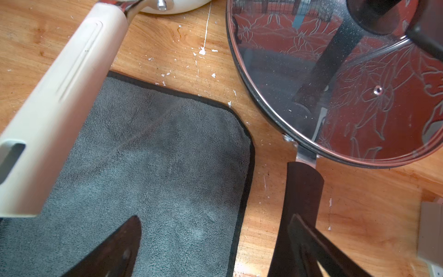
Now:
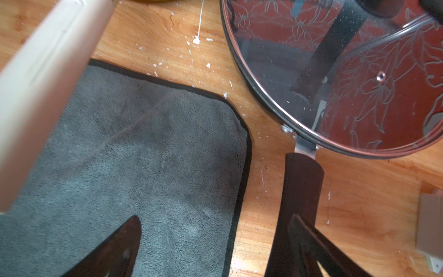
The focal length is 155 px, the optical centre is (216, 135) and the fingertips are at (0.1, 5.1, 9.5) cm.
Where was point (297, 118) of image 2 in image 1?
[297, 129]
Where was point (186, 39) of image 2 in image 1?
[192, 50]
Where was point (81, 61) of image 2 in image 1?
[100, 77]
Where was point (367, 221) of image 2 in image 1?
[368, 228]
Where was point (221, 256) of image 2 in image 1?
[225, 259]
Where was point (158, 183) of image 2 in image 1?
[165, 188]
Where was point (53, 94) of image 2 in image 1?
[77, 108]
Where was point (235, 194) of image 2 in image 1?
[239, 200]
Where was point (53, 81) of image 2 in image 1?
[77, 97]
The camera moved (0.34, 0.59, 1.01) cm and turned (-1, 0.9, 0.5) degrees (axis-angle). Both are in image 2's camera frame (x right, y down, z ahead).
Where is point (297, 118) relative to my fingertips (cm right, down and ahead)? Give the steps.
Match in image 1: (297, 129)
Lens distortion: small
Without the rotation = (297, 129) rotated by (1, -0.9, -0.5) degrees = (294, 126)
Disparity in y = 126 - 118 = 8 px, too small to triangulate
Depth ≈ 14.1 cm
Right of the camera ≈ 7.3 cm
Down from the camera ≈ -1.4 cm
From the fingertips = (right, down, depth) - fingertips = (7.3, -1.4, 14.1) - (0.1, 5.1, 9.5) = (7.2, -6.5, 4.6) cm
If I closed now, would that point be between the fingertips? no
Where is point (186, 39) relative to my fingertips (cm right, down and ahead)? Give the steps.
Match in image 1: (192, 50)
Lens distortion: small
Without the rotation = (192, 50) rotated by (1, -0.9, -0.5) degrees = (188, 46)
Disparity in y = 46 - 39 = 7 px, too small to triangulate
Depth ≈ 24.7 cm
Right of the camera ≈ -4.8 cm
Down from the camera ≈ -14.2 cm
From the fingertips = (right, down, depth) - fingertips = (-4.8, -14.2, 24.7) - (0.1, 5.1, 9.5) = (-4.9, -19.3, 15.2) cm
If I closed now, would that point be between the fingertips? no
